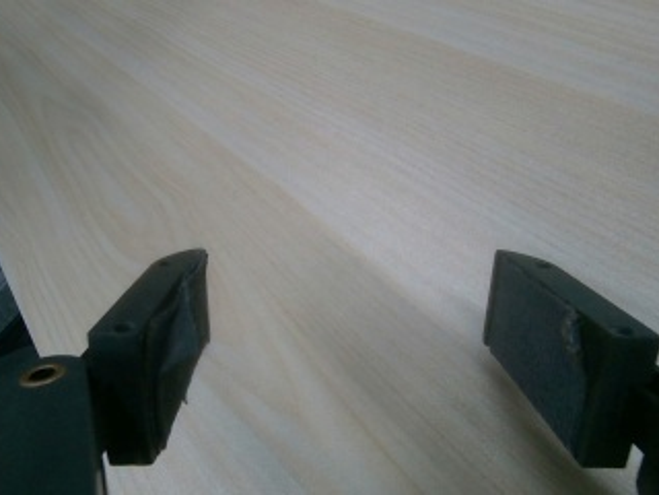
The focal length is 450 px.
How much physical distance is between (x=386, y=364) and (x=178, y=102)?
16.0cm

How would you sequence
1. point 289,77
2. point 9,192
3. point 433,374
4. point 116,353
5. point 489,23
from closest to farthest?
point 116,353 → point 433,374 → point 489,23 → point 289,77 → point 9,192

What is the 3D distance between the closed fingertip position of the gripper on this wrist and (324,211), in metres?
0.047

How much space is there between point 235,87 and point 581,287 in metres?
0.169

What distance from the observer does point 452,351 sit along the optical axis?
4.80 inches

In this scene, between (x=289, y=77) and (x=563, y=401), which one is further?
(x=289, y=77)

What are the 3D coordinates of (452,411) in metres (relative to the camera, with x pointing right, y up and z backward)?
(0.031, -0.042, -0.116)

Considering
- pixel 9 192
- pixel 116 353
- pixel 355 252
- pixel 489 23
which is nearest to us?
pixel 116 353

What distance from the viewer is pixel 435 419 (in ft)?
0.381

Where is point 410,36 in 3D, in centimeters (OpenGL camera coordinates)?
(3.2, 8.3, -17.8)

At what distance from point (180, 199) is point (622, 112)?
0.514ft

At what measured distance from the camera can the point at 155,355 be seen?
70mm

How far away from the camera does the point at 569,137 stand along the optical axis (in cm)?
13.7

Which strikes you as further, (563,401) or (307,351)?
(307,351)

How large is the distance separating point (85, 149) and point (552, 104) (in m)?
0.210

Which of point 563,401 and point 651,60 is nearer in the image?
point 563,401

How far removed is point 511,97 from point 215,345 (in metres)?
0.128

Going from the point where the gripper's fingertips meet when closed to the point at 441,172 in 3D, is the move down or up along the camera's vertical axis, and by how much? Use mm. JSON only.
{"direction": "up", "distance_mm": 31}

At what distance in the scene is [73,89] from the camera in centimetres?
25.3

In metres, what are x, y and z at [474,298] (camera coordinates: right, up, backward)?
(0.040, -0.014, -0.126)

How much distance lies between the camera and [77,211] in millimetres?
203

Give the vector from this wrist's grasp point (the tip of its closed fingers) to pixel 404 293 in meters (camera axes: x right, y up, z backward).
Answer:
(0.019, -0.007, -0.021)

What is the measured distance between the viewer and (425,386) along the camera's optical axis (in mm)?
120

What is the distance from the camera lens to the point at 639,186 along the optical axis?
12.5 centimetres

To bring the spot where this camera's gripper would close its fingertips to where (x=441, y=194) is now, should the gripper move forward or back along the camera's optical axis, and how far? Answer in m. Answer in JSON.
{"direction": "forward", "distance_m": 0.031}

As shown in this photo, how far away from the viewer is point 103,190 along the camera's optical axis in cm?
20.3
